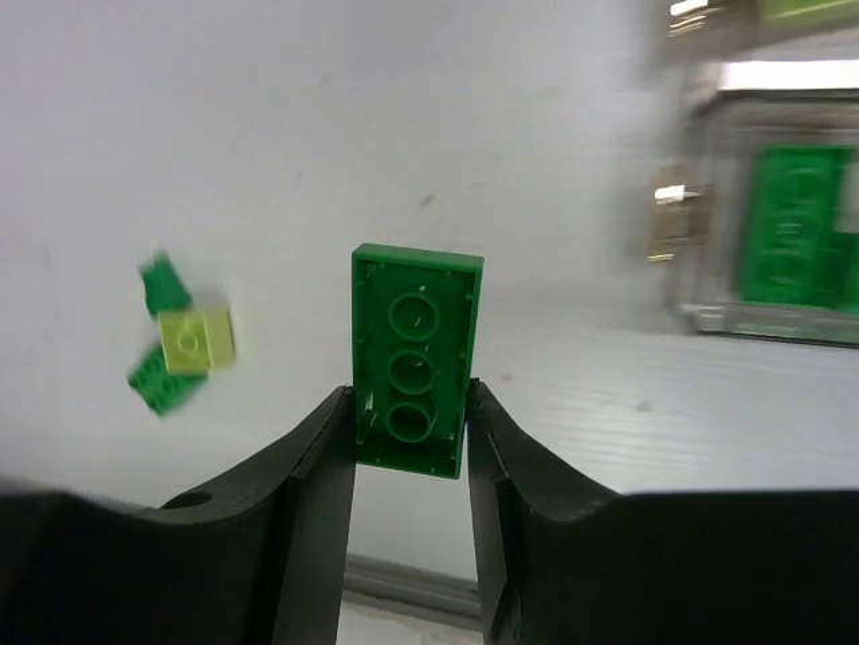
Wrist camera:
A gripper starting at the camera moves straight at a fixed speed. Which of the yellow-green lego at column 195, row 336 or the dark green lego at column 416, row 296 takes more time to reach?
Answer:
the yellow-green lego
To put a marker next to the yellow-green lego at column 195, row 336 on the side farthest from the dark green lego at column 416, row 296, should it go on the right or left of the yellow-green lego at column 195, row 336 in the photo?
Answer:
left
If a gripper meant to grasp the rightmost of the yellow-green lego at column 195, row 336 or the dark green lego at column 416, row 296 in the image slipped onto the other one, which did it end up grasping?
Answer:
the yellow-green lego
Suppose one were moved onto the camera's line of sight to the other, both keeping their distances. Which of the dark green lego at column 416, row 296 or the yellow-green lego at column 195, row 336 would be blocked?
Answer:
the yellow-green lego
